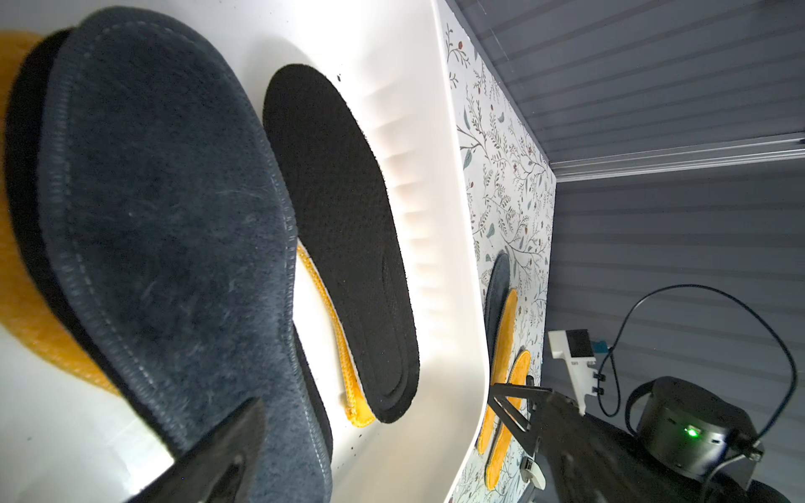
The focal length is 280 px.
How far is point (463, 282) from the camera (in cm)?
23.3
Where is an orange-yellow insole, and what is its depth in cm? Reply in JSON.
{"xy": [524, 360], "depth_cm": 55.7}
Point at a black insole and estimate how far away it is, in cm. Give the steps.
Pixel: (325, 158)
Edges: (295, 64), (406, 409)
Size in pixels = √((406 - 295)² + (409 - 64)²) = 362 px
Real size ≈ 23.4 cm
Depth = focal length × real size / size in pixels = 280 × 23.4 / 362 = 18.1 cm
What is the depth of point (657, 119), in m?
0.524
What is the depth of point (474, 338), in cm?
24.9
